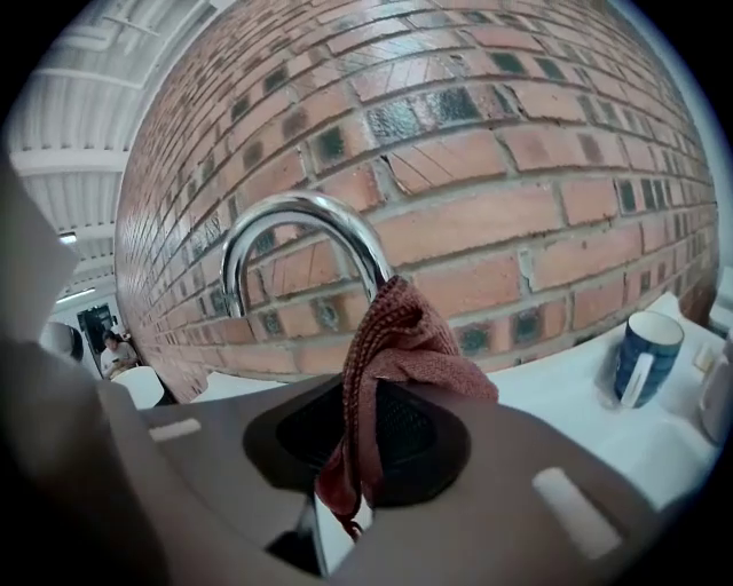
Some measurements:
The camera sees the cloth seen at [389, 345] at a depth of 9 cm.
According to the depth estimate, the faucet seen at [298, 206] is 9 cm from the camera.
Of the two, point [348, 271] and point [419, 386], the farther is point [348, 271].
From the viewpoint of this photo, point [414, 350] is 9 cm away.
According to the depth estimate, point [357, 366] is 9 cm from the camera.
